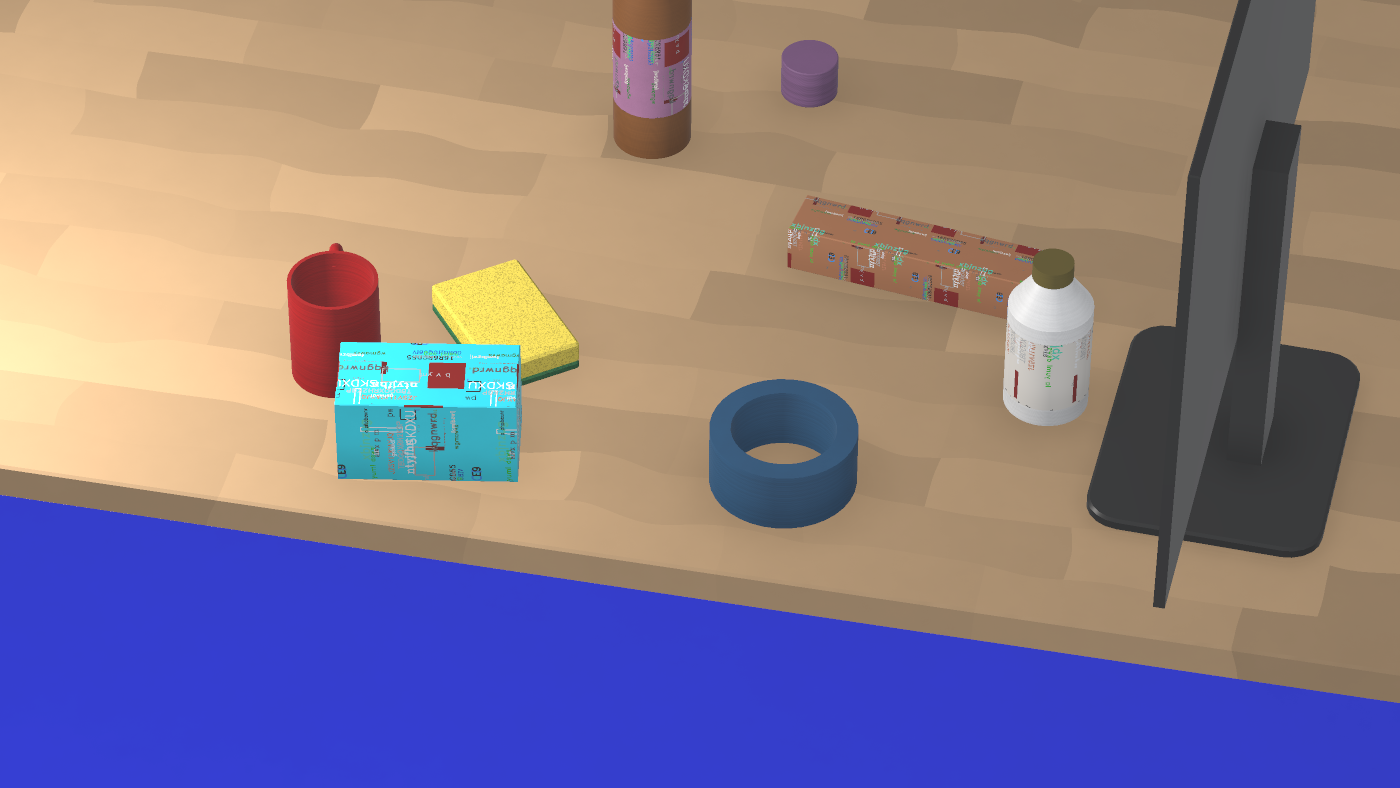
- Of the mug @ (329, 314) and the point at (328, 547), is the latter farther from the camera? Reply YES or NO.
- YES
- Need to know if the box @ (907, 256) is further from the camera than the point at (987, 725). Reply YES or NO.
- NO
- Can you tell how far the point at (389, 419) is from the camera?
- 4.00 m
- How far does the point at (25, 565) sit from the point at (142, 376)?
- 1.19 m
